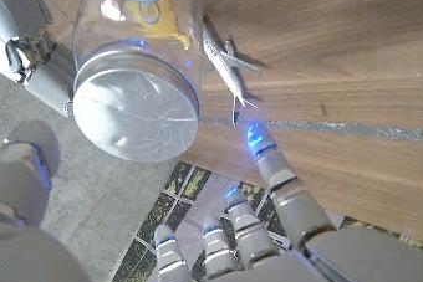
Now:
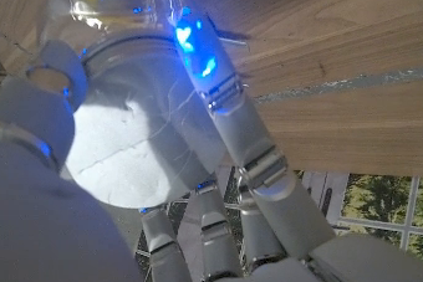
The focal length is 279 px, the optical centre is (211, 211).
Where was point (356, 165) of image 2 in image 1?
[352, 210]
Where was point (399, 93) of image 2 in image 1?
[389, 149]
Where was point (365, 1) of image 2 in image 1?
[360, 58]
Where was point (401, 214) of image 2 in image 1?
hidden
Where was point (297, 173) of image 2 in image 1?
hidden
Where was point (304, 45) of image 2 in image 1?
[308, 83]
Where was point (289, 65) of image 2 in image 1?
[295, 98]
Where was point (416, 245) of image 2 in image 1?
out of view
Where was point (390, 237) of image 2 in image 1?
out of view
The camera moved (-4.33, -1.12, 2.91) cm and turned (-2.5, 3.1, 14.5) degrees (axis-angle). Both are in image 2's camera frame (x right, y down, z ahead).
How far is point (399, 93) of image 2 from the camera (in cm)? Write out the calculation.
Match in image 1: (389, 149)
Lens distortion: small, but non-square pixels can throw off triangulation
Estimated depth ≈ 32.4 cm
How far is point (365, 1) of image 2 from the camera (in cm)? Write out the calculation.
Match in image 1: (360, 58)
Lens distortion: small, but non-square pixels can throw off triangulation
Estimated depth ≈ 24.1 cm
